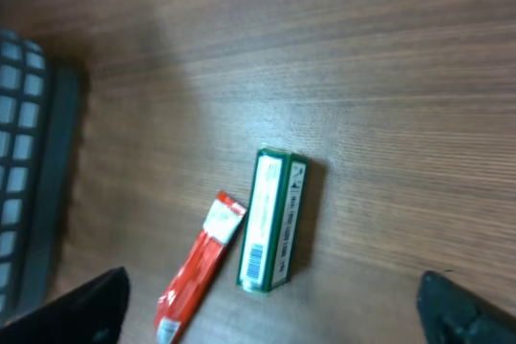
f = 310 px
<question>Is the gripper currently to the right of the red packet at (179, 300), so that it must move left? Reply YES or NO.</question>
<answer>YES</answer>
<question>image from the wrist: is it up or down to get on the red packet at (179, 300)
Reply in plain English.</question>
<answer>Aiming the end effector at the red packet at (179, 300) requires, in the camera image, a move down.</answer>
<question>the green-and-white box at (281, 166) less than 0.16 m from the end effector fingertips
Reply YES or NO.</question>
<answer>YES</answer>
